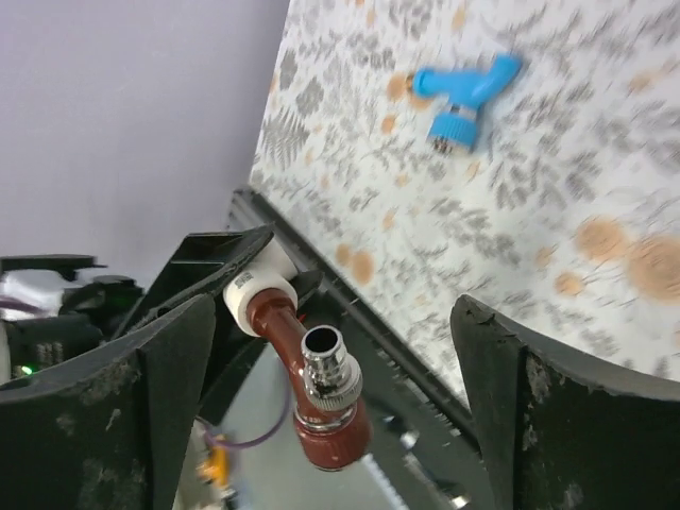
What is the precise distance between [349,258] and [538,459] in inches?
16.62

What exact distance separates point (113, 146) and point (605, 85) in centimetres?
66.3

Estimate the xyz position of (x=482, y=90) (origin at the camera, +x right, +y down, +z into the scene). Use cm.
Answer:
(11.6, -13.3, 33.2)

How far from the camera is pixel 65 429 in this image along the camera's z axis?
67 millimetres

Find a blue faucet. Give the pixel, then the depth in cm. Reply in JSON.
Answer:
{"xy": [463, 96], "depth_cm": 34.2}

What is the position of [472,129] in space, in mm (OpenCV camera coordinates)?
(110, -105, 341)

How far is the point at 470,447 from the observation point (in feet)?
1.18

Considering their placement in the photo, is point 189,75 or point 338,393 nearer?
point 338,393

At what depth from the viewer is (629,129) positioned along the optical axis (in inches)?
10.45

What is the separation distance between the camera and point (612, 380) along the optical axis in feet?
0.24

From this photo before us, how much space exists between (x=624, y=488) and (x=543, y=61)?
0.33 meters

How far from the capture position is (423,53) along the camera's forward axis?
16.17 inches

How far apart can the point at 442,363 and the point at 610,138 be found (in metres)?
0.23

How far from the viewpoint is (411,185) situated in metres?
0.42

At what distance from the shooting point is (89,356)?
95 millimetres

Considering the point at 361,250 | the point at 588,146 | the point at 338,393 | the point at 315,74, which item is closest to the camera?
the point at 338,393

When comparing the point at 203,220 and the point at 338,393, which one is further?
the point at 203,220

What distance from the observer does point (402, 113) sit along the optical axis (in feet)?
1.42
